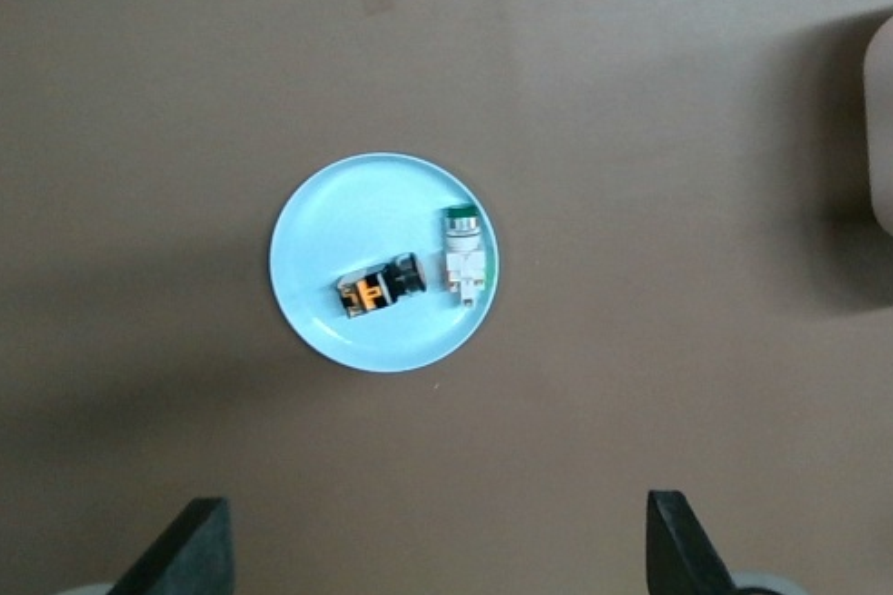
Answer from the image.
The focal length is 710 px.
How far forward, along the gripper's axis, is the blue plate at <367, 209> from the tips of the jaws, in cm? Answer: 42.1 centimeters
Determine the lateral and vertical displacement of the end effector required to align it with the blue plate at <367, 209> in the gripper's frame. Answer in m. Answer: 0.090 meters left, then 0.053 meters up
